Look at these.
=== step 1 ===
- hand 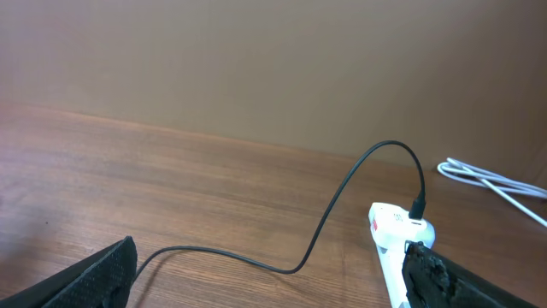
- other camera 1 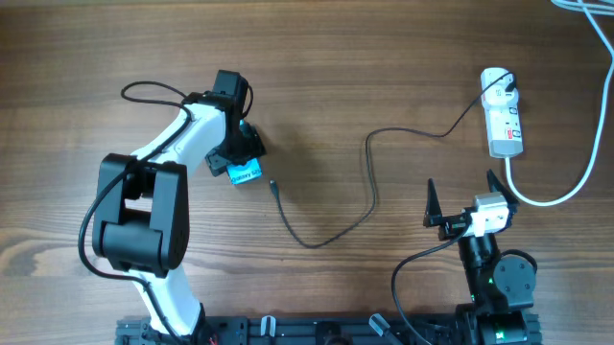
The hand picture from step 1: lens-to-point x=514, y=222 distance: 0.460 m
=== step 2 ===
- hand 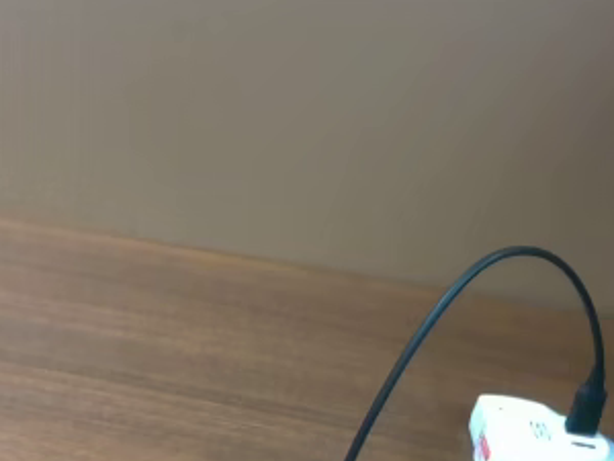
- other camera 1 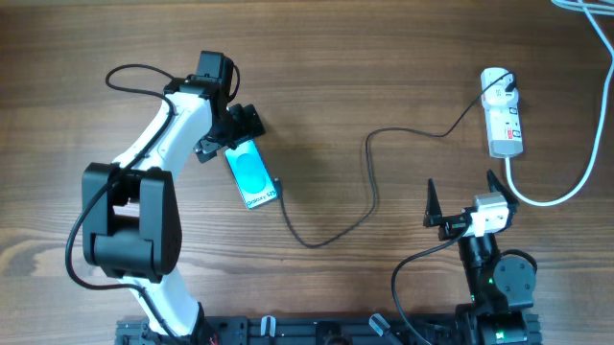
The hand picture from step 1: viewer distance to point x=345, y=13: 0.503 m
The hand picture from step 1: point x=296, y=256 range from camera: 0.337 m
